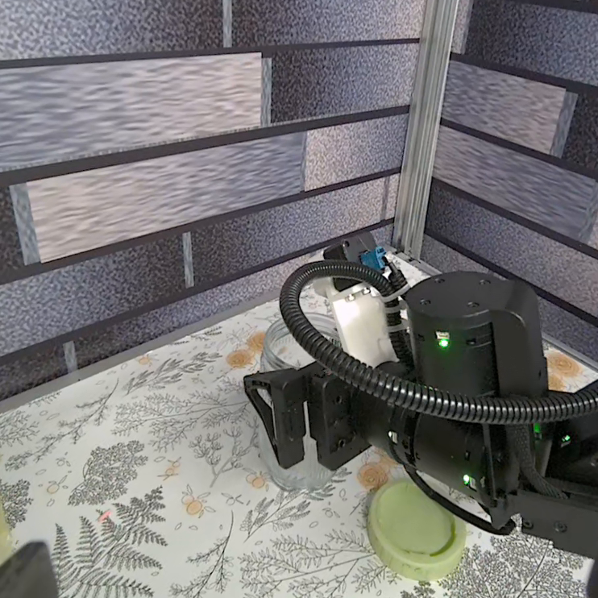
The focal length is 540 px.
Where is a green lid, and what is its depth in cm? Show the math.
Location: (413, 530)
Edges: (387, 565), (437, 504)
Span in the image = sqrt((437 - 387)^2 + (565 - 504)^2) = 79 px
Physical span: about 6.8 cm
Distance from the camera = focal length * physical span / span in the image = 540 * 6.8 / 79 = 46.5 cm
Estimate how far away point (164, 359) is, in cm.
61.4
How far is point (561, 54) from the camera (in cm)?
67.9
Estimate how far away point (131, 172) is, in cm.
58.4
